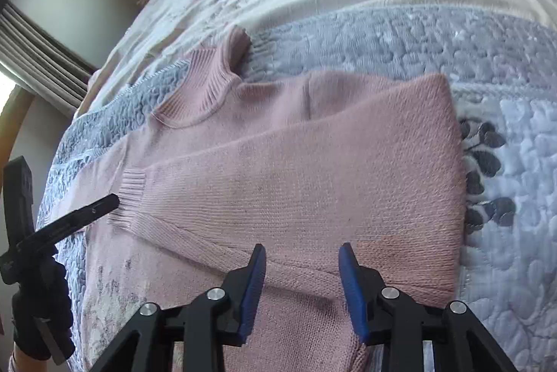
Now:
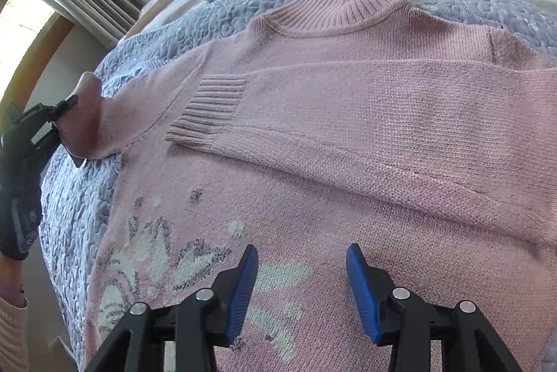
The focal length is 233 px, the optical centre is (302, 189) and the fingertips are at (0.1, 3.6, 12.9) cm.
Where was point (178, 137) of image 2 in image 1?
[114, 221]
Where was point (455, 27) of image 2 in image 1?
[281, 87]
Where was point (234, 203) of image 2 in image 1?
[145, 269]
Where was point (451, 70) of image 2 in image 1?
[261, 144]
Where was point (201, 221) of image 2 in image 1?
[132, 281]
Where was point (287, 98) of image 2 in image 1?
[165, 190]
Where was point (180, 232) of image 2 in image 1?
[123, 289]
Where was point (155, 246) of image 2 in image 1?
[112, 299]
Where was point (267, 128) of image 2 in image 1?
[154, 216]
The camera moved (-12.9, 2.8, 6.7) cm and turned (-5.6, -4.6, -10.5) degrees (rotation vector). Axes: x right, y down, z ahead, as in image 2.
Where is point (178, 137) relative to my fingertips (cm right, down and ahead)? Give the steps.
Same point in image 1: (114, 221)
Lens distortion: too large to triangulate
Depth ≈ 21.5 cm
Right of the camera ≈ -13.0 cm
Down from the camera ≈ -5.4 cm
From the fingertips = (right, down, depth) - fingertips = (-13.0, -5.4, 21.5) - (0.1, 3.6, 12.9) = (-13.1, -9.0, 8.6) cm
Between the fingers? no
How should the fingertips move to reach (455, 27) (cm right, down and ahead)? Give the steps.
Same point in image 1: (281, 87)
Lens distortion: too large to triangulate
Depth ≈ 14.6 cm
Right of the camera ≈ 14.7 cm
Down from the camera ≈ -15.5 cm
From the fingertips = (right, down, depth) - fingertips = (14.7, -15.5, 14.6) - (0.1, 3.6, 12.9) = (14.6, -19.1, 1.7) cm
Between the fingers? no
